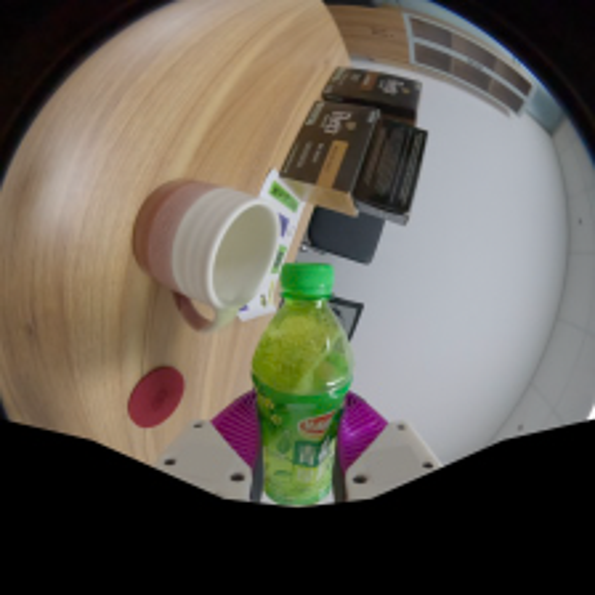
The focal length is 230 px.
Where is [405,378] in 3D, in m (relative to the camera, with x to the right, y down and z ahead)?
(0.759, 0.589, 1.463)

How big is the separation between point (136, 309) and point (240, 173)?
0.531ft

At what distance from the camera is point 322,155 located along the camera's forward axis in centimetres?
24.7

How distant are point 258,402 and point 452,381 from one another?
5.823 feet

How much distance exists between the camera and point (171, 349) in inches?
8.37

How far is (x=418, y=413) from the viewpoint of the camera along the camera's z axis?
1445 mm

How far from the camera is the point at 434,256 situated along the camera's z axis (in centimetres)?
131.4

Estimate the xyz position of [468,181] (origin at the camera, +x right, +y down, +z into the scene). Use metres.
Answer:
(1.189, -0.800, 1.127)

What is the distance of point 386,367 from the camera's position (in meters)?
1.502

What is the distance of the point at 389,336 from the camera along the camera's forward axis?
58.09 inches

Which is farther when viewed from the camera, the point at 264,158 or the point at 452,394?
the point at 452,394

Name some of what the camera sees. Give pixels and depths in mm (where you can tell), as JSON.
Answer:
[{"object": "green bottle", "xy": [304, 389], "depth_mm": 93}, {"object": "white cup", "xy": [224, 245]}, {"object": "wooden table", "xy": [160, 107]}]

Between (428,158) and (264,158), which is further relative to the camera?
(428,158)

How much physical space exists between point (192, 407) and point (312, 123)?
17.11 inches

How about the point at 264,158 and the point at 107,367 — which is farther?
the point at 264,158

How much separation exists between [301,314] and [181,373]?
213 millimetres

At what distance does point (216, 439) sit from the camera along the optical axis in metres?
0.080

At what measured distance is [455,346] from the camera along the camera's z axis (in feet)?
4.315
